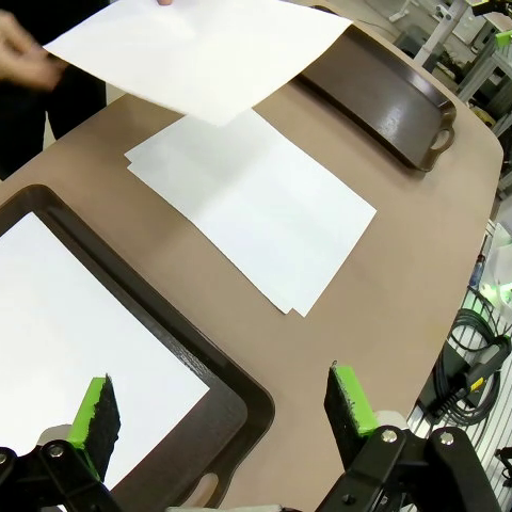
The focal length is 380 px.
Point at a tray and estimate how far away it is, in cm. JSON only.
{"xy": [217, 434], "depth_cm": 39.2}
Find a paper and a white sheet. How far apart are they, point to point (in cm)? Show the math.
Paper: pixel (20, 333), depth ≈ 39.1 cm
White sheet: pixel (276, 212), depth ≈ 50.3 cm
Gap in the image plane ≈ 33.4 cm
Depth gap = 50.3 - 39.1 = 11.2 cm
Distance = √(gap in the image plane² + depth gap²) = √(33.4² + 11.2²) = 35.2 cm
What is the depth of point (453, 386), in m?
0.627
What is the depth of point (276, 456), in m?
0.398
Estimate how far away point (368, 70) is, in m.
0.653
